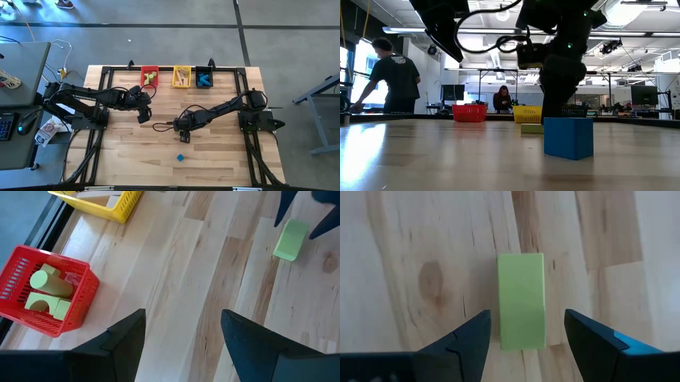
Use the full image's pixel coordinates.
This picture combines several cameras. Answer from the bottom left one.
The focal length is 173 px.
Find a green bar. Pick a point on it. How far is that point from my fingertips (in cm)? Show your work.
Where the fingertips would meet: pixel (187, 318), depth ≈ 11.0 cm
Green bar: pixel (291, 239), depth ≈ 25.4 cm
Forward = object depth - fingertip depth = 25.4 - 11.0 = 14.4 cm
Right of the fingertips ≈ 17.0 cm
Down from the fingertips ≈ -9.1 cm
Total distance = sqrt(forward^2 + right^2 + down^2) = sqrt(14.4^2 + 17.0^2 + (-9.1)^2) = 24.1 cm
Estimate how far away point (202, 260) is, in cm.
28.6
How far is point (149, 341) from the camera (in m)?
0.27
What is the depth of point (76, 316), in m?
0.27
